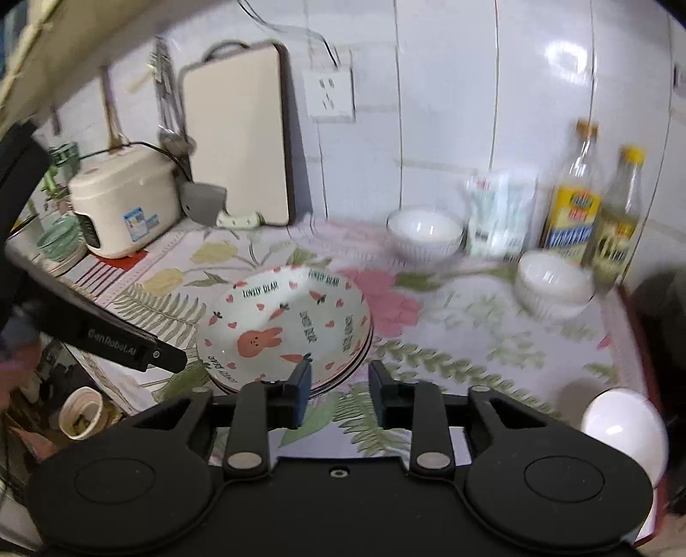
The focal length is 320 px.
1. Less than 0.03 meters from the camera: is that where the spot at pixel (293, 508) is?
No
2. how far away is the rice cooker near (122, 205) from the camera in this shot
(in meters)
Roughly 0.532 meters
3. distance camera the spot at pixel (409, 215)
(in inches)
Roughly 19.9 inches
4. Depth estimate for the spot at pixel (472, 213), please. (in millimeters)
Roughly 471 millimeters
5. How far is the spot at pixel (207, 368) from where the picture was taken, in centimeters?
Roughly 30.0 centimeters
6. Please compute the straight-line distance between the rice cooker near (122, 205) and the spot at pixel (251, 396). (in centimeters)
Roughly 65.3 centimeters
